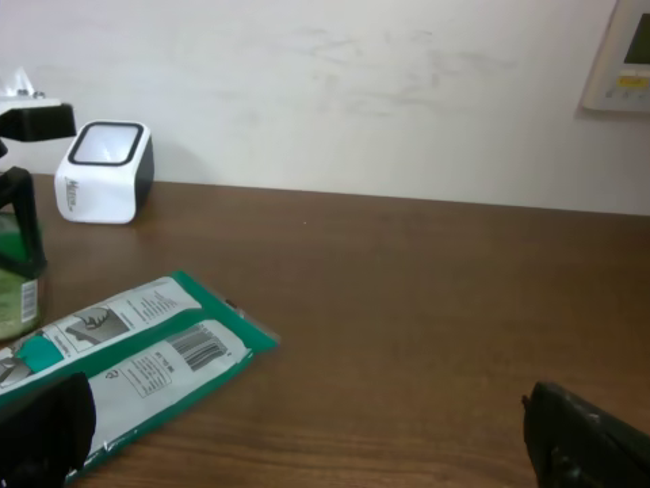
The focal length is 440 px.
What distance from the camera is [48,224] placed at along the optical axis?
0.486 m

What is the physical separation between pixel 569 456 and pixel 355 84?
0.532 metres

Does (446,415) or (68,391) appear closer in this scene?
(68,391)

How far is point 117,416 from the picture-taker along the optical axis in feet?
0.859

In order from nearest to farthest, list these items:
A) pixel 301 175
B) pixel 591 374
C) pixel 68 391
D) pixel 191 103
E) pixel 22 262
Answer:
1. pixel 68 391
2. pixel 22 262
3. pixel 591 374
4. pixel 191 103
5. pixel 301 175

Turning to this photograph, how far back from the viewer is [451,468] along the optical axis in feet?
0.897

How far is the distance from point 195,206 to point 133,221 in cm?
8.0

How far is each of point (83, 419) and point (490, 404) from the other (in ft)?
0.968

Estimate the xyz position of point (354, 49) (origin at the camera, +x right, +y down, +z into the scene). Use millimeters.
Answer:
(35, -237, 535)

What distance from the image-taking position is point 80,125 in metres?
0.582

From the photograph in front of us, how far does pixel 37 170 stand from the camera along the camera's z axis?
61.2 centimetres

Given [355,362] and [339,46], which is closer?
[355,362]

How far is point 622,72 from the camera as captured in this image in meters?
0.540

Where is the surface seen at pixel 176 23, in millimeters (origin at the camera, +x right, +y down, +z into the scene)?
(-181, -268, 520)

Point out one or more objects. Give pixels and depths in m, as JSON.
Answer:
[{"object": "scanner", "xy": [102, 172], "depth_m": 0.476}, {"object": "bench", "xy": [438, 298], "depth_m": 0.430}]

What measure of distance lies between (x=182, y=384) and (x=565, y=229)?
20.54 inches

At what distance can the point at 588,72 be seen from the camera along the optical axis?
550mm

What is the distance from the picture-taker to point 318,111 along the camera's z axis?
574 mm
